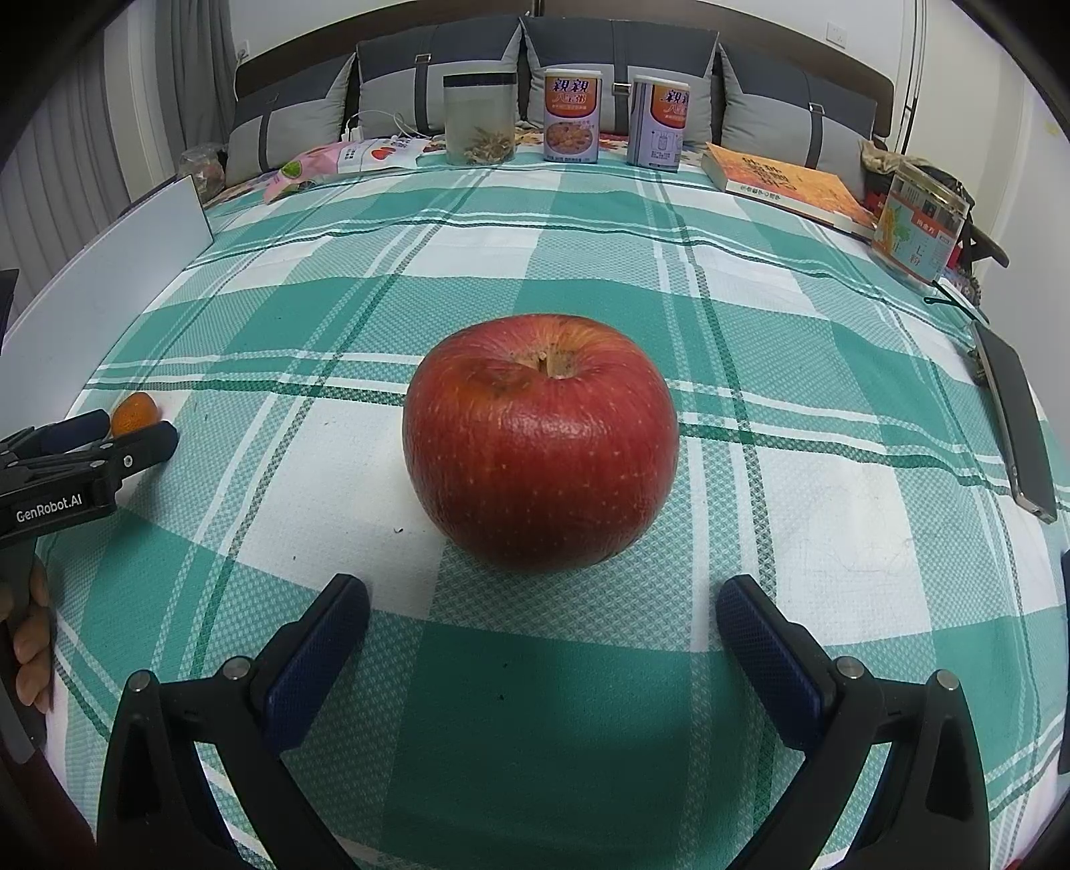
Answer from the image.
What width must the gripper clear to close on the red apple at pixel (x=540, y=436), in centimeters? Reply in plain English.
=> The physical width of the red apple at pixel (x=540, y=436) comes out to 6.0 cm.
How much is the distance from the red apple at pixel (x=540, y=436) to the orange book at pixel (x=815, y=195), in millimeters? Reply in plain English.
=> The distance separating the red apple at pixel (x=540, y=436) and the orange book at pixel (x=815, y=195) is roughly 518 mm.
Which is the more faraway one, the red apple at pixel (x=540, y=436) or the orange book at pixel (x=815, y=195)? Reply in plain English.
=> Measured from the camera, the farther of the red apple at pixel (x=540, y=436) and the orange book at pixel (x=815, y=195) is the orange book.
